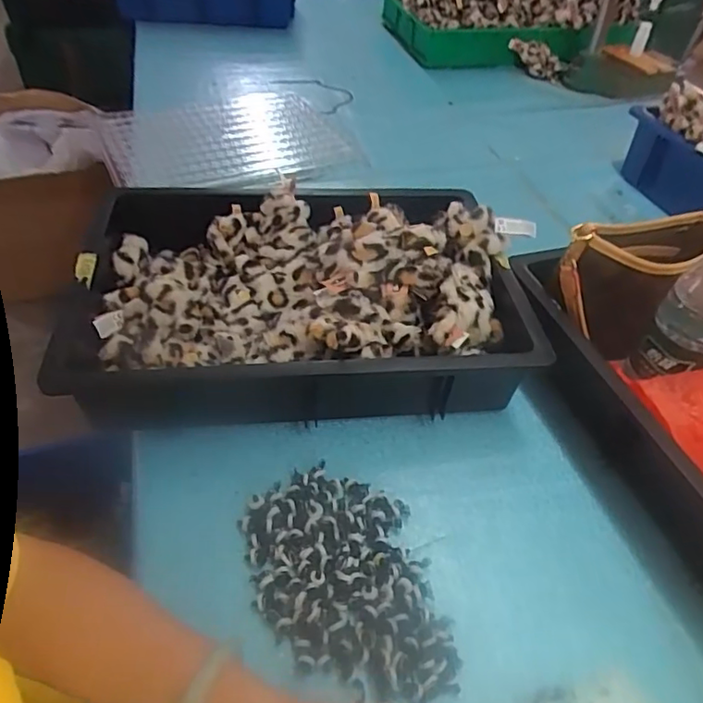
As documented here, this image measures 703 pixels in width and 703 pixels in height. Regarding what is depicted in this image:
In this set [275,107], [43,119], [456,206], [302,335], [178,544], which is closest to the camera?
[178,544]

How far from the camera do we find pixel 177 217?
0.65m

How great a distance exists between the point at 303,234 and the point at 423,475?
11.81 inches

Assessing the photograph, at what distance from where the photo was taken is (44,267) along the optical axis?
1.61 m

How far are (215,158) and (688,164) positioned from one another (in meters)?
0.69

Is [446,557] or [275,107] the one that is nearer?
[446,557]

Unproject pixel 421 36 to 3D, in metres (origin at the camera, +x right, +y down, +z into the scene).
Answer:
(0.148, -0.667, 1.198)

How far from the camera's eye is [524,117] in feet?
3.64

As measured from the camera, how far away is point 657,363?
0.52 meters

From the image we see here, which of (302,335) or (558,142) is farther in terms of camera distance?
(558,142)

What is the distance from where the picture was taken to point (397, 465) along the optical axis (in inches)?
20.53

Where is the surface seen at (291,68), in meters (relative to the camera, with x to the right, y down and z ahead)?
(-0.120, -0.567, 1.135)

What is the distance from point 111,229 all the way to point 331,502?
402 mm

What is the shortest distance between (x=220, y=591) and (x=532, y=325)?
1.167 ft

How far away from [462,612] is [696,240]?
468 millimetres

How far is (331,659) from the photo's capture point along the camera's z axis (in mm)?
402

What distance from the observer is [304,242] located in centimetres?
63.9

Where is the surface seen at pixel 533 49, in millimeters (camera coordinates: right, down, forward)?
(412, -685, 1282)

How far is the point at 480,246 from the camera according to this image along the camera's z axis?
23.45 inches

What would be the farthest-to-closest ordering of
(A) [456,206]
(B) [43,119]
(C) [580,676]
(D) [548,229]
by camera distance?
1. (B) [43,119]
2. (D) [548,229]
3. (A) [456,206]
4. (C) [580,676]

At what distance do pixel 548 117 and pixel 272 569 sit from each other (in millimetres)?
1029

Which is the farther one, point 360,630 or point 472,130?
point 472,130

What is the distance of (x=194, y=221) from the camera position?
646 millimetres
